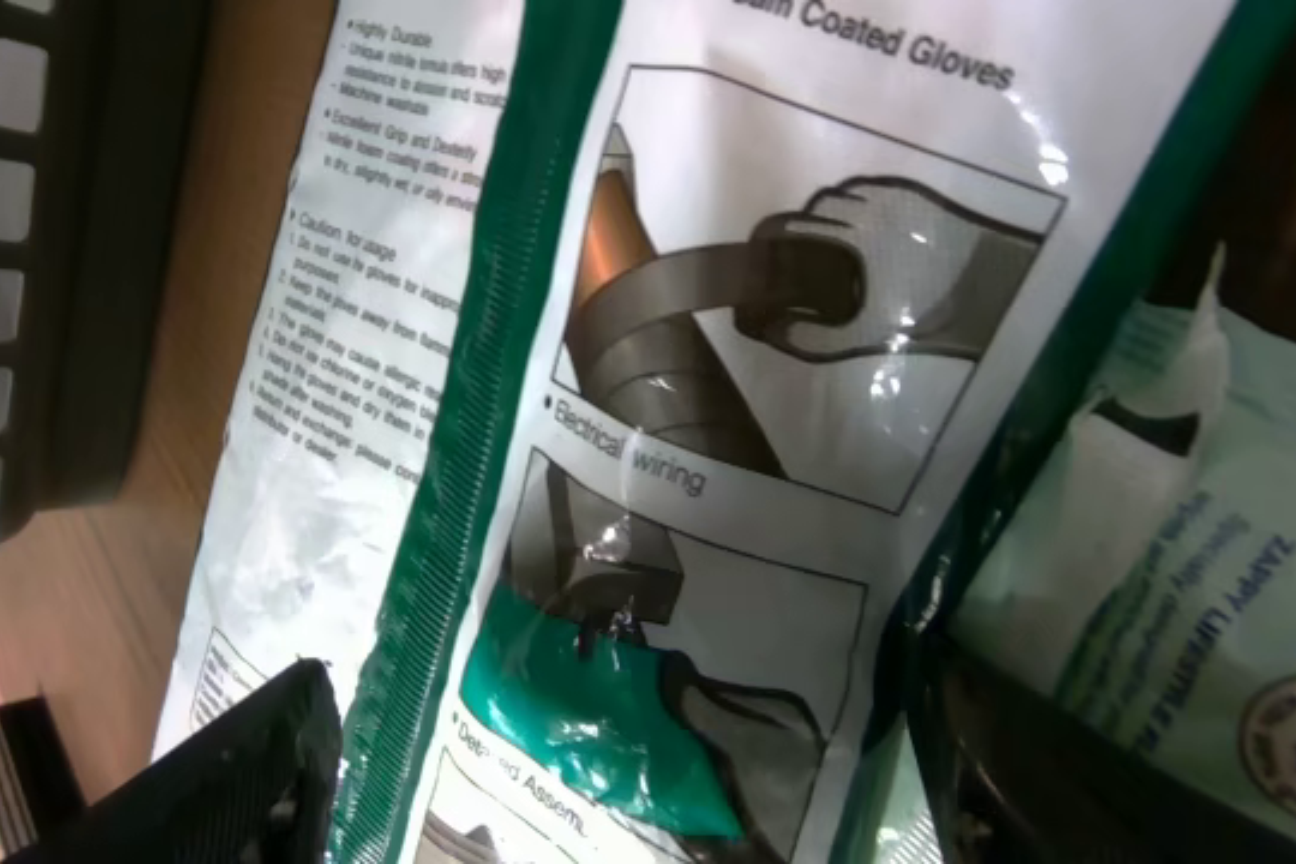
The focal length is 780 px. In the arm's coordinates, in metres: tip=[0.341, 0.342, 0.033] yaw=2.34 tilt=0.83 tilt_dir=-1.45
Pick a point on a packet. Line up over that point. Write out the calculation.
Packet: at (589, 526)
Where the gripper would land: (603, 714)
Error right in the picture ≈ 0.000 m
Error up in the picture ≈ 0.023 m
Picture right, in the arm's axes = (cos(yaw), sin(yaw)) = (cos(2.34), sin(2.34)) = (-0.696, 0.718)
Picture up, in the arm's axes = (-sin(yaw), cos(yaw)) = (-0.718, -0.696)
Move = error right * picture right + error up * picture up = 0.000 * (-0.696, 0.718) + 0.023 * (-0.718, -0.696) = (-0.017, -0.016) m
Goal = tip + move = (0.341, 0.342) + (-0.017, -0.016) = (0.324, 0.326) m
Distance to move = sqrt((-0.017)^2 + (-0.016)^2) = 0.023 m
Already lined up (within 0.02 m)? 0.023 >= 0.02, so no
